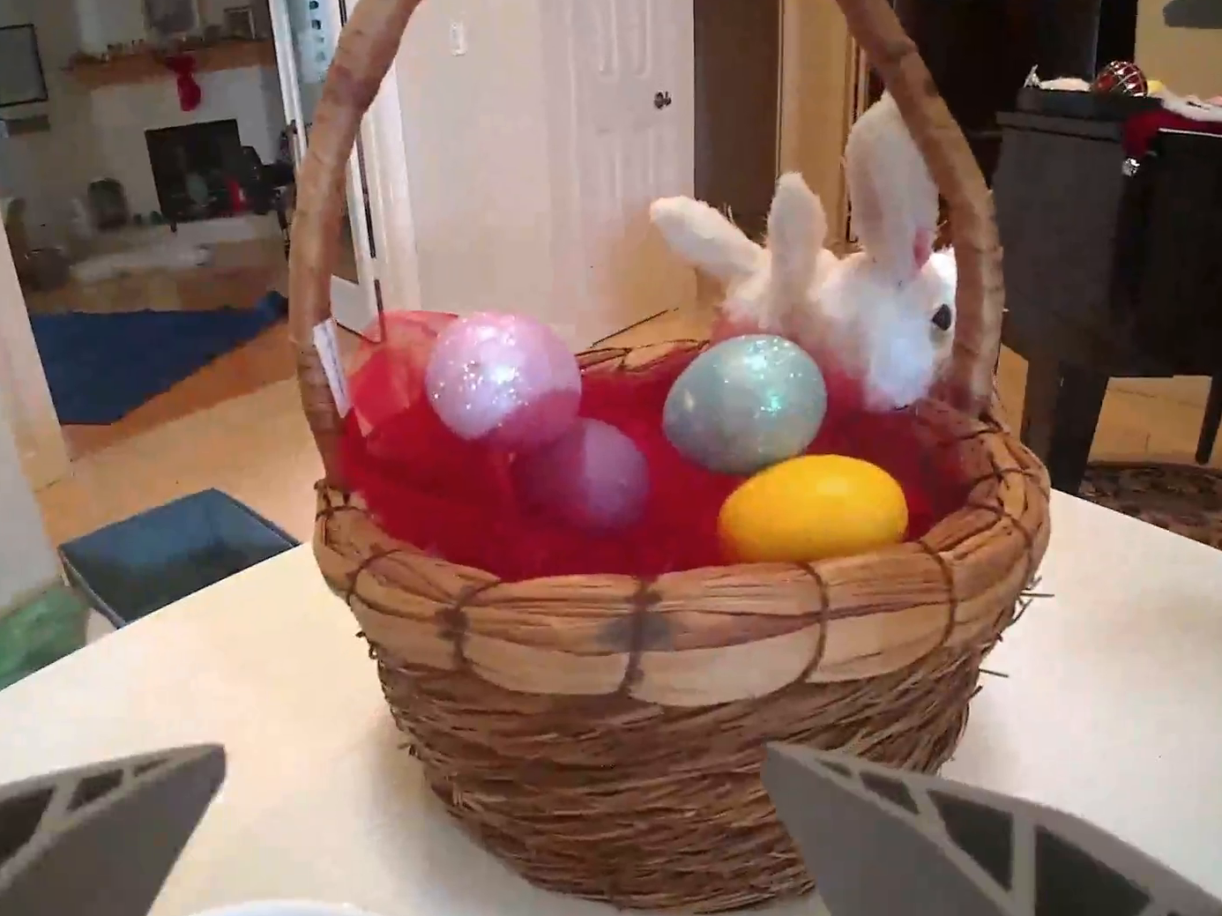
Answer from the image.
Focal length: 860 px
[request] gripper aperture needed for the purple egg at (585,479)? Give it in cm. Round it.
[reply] Roughly 3cm
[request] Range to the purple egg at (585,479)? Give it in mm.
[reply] Roughly 259mm
